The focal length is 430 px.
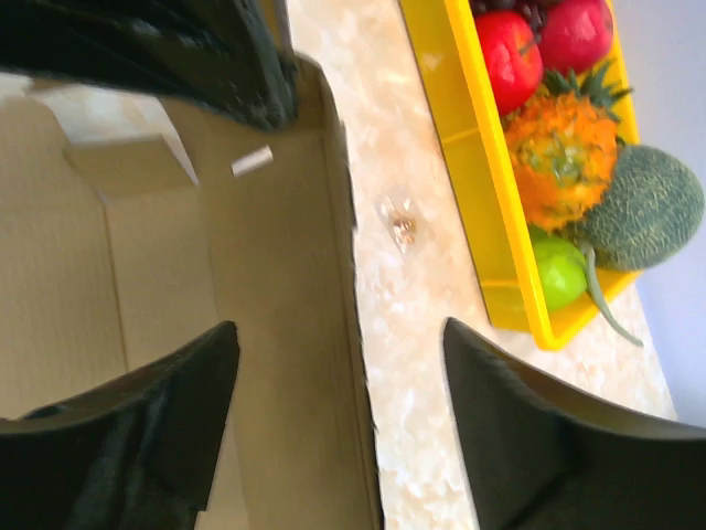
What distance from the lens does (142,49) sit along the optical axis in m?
0.091

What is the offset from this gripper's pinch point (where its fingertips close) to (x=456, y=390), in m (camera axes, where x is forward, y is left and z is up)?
(-0.017, -0.035, -0.017)

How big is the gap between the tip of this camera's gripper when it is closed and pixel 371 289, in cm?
16.8

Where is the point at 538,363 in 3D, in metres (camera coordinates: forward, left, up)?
(0.436, -0.188, -0.096)

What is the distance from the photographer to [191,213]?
9.60 inches

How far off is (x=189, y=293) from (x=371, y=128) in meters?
0.178

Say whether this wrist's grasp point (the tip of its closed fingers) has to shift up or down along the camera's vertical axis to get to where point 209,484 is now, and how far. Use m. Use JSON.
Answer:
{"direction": "down", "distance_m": 0.038}

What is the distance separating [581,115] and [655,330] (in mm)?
426

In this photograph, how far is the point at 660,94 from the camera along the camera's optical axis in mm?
447

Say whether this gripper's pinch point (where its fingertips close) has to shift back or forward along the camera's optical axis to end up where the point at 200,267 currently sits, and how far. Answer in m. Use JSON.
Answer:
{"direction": "forward", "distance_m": 0.097}

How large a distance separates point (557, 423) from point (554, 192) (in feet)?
0.933

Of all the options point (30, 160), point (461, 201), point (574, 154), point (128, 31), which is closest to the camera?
point (128, 31)

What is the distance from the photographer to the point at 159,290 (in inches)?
9.15

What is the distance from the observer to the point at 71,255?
0.688ft

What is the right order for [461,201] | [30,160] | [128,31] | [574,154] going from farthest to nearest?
[461,201], [574,154], [30,160], [128,31]

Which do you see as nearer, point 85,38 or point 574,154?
point 85,38

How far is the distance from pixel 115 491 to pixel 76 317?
173 mm

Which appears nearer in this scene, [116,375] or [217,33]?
[217,33]

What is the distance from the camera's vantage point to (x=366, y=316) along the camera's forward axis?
31.2cm

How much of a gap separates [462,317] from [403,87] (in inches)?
7.70

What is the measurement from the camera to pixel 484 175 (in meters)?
0.330

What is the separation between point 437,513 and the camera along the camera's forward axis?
0.345 m

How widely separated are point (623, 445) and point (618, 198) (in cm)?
37.7

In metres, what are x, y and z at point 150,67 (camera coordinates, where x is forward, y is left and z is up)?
(0.097, 0.046, 0.046)

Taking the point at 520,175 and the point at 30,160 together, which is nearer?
the point at 30,160

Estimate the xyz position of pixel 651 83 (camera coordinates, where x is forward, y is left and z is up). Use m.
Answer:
(0.447, -0.312, 0.194)

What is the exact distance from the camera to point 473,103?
308 millimetres
